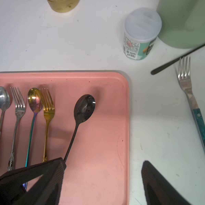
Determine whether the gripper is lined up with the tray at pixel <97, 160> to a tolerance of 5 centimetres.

No

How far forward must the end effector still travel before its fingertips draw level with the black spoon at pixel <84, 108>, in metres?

It's 0.133 metres.

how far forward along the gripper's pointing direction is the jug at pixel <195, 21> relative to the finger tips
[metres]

Something like 0.160 metres.

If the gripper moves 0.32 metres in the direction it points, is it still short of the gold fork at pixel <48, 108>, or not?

No

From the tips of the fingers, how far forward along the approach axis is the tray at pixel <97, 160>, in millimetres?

99 millimetres more.

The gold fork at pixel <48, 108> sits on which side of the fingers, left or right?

Left, I think.

